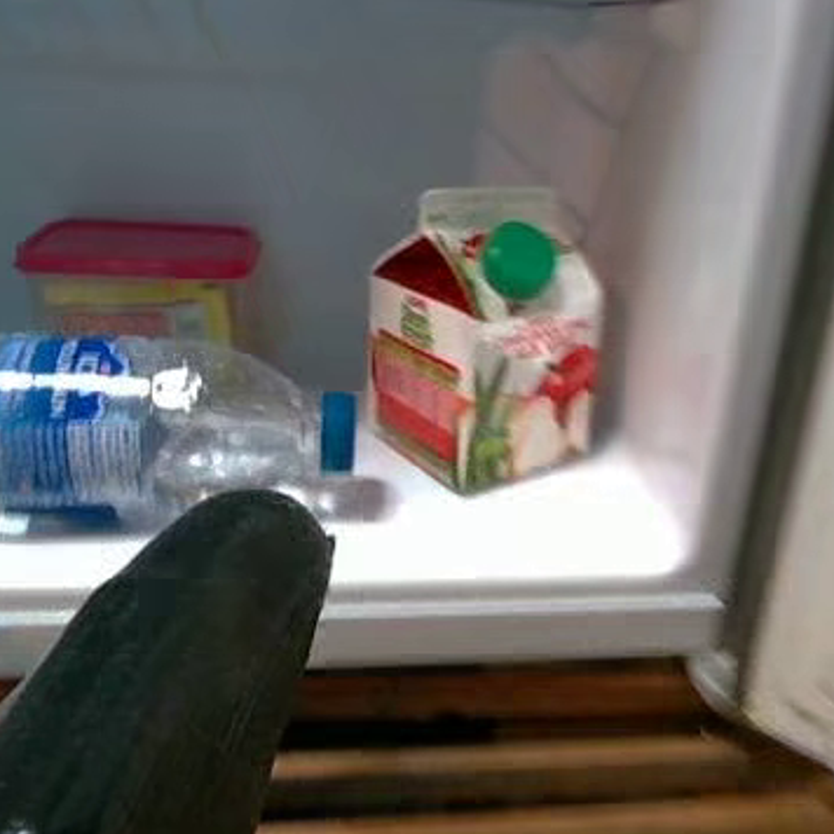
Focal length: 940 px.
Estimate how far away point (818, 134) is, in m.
0.258
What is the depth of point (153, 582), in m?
0.073
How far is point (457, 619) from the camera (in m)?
0.317
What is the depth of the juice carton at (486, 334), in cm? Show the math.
Real span ~ 11.3 cm
Edges: (486, 190), (486, 488)
Span in the image = 488 - 190 = 298 px
Depth = focal length * real span / span in the image = 940 * 11.3 / 298 = 35.6 cm
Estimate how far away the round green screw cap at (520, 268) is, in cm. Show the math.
Real span ~ 3.0 cm
Edges: (520, 221), (520, 301)
Span in the image = 301 - 221 = 80 px
Depth = focal length * real span / span in the image = 940 * 3.0 / 80 = 35.2 cm
